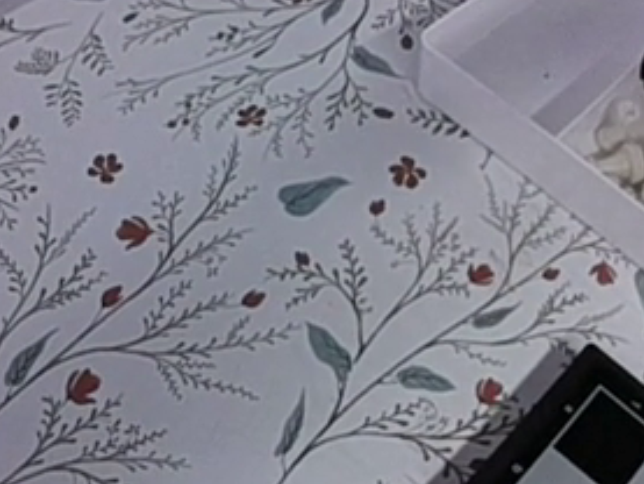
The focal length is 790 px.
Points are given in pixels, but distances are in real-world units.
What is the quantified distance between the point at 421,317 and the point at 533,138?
9.3 cm

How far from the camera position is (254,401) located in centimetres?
30.8

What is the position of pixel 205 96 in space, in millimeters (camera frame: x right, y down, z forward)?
(-58, -72, 387)

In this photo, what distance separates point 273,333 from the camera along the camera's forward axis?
0.323 m

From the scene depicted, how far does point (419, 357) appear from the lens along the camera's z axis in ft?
1.036

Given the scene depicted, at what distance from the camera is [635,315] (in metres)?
0.322

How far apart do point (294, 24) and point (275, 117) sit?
2.53 inches

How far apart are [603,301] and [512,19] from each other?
16.8cm

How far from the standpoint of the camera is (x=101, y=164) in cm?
36.8

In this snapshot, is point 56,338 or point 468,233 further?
point 468,233

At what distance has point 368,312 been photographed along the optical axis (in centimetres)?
32.6

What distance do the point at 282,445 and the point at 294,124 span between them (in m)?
0.155

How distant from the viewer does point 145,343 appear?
0.321 meters

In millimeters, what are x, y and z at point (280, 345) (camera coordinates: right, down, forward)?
(-17, 42, 320)

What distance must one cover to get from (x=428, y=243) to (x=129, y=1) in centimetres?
22.2

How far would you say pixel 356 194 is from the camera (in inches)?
13.99

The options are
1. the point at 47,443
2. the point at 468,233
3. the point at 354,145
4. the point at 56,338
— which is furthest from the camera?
the point at 354,145

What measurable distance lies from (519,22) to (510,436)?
9.12 inches

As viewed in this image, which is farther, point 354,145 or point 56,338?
point 354,145

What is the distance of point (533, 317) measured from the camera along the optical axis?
0.323 meters

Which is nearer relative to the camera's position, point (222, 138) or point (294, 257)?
point (294, 257)

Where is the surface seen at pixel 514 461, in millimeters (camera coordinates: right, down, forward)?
(70, 80, 276)

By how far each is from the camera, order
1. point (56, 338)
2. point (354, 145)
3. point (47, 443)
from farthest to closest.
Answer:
point (354, 145) > point (56, 338) > point (47, 443)
